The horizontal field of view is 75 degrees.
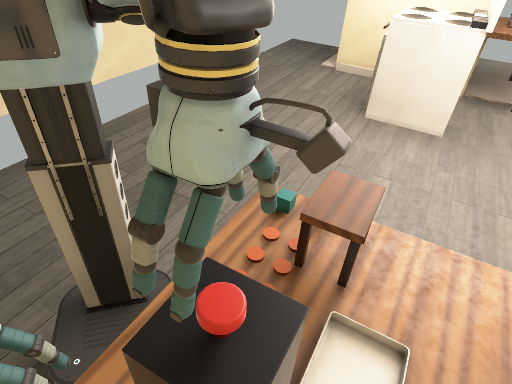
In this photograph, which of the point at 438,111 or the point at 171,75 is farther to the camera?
the point at 438,111

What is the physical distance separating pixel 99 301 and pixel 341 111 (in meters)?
2.983

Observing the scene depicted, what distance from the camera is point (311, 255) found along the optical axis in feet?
2.615

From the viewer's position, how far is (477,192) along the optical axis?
8.085ft

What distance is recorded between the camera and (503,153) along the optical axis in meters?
2.963

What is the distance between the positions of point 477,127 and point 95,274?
12.104 ft

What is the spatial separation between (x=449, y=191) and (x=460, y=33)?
4.311ft

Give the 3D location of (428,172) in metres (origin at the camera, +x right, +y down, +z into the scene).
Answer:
(1.373, -0.155, 2.648)

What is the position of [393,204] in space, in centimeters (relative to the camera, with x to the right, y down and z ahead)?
(95.0, 8.6, 229.8)

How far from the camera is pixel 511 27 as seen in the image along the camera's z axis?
12.018 feet

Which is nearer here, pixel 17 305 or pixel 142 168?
pixel 17 305

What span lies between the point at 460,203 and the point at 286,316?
7.856 feet

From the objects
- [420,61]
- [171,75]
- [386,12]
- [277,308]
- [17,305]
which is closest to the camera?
[171,75]

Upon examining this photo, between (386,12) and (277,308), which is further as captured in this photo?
(386,12)

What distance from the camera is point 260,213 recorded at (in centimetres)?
90.8

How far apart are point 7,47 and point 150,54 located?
416.4 centimetres

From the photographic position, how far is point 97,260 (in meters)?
1.137

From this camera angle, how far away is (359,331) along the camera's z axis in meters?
0.641

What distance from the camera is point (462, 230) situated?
2.122 m

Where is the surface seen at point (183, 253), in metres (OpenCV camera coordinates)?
(-0.045, 0.038, 0.207)

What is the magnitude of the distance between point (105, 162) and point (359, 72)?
4.281m

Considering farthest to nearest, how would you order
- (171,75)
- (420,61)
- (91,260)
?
(420,61), (91,260), (171,75)

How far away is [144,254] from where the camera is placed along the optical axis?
22.8 centimetres
